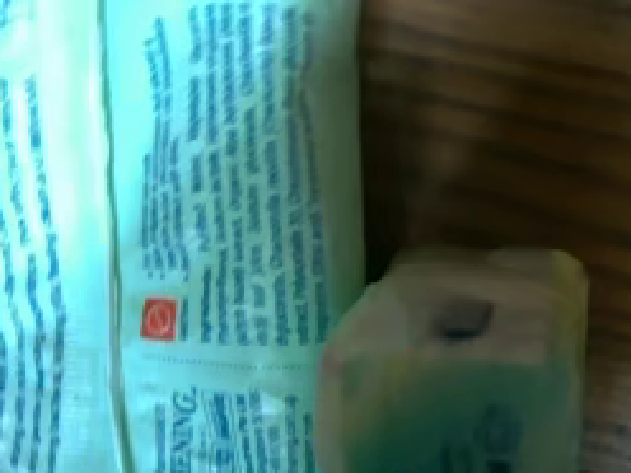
The distance from the camera to the surface at (29, 461) is 121 millimetres.
The surface at (153, 413) is at a depth of 114 millimetres.
From the lens, the surface at (207, 44) is about 103 millimetres away.
Between the surface at (197, 110) and the surface at (187, 367), the distance is 33 millimetres.
The surface at (187, 367) is at a depth of 111 millimetres.
The distance from the camera to the surface at (197, 110) is 105 millimetres.
